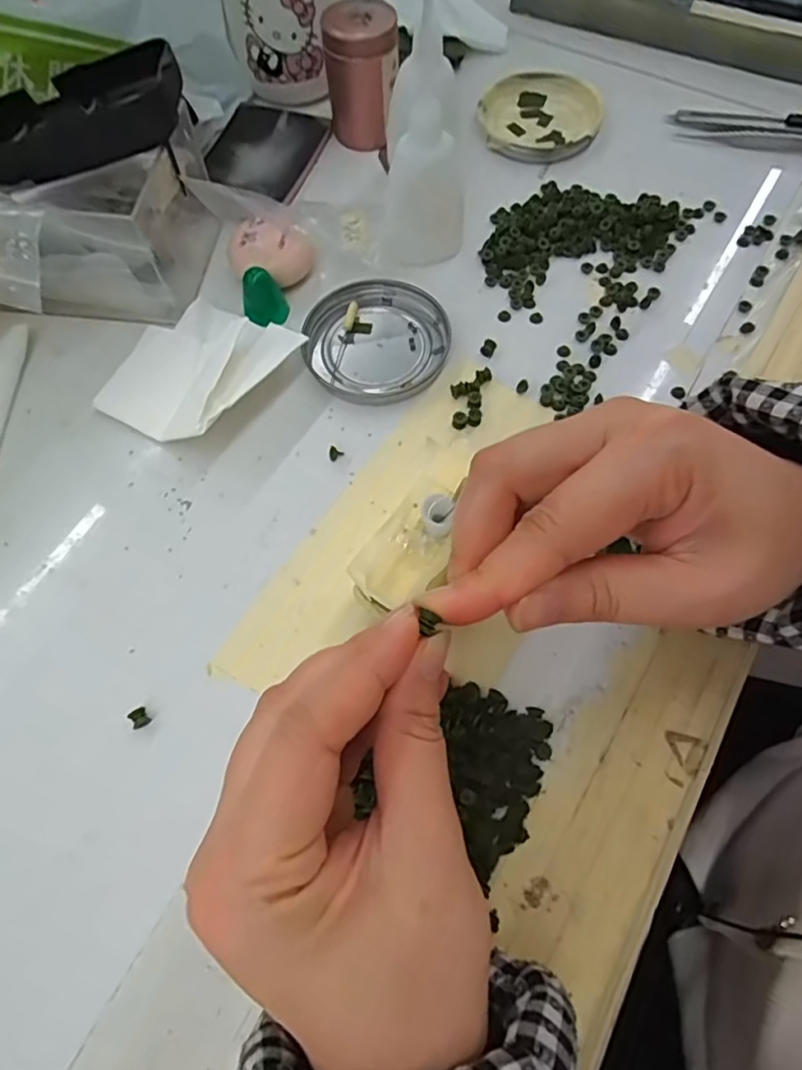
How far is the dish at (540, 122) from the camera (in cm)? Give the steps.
Endpoints: (477, 117), (602, 117)
Physical size ≈ 8.3 cm
Size in the image = 602 − 477 = 125 px
Focal length ≈ 580 px
Distance from the camera = focal length × physical size / size in the image = 580 × 8.3 / 125 = 38.5 cm
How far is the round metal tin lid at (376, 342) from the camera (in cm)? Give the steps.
Endpoints: (302, 345), (450, 344)
Physical size ≈ 8.1 cm
Size in the image = √((450 − 302)² + (345 − 344)²) = 148 px
Distance from the camera = focal length × physical size / size in the image = 580 × 8.1 / 148 = 31.7 cm
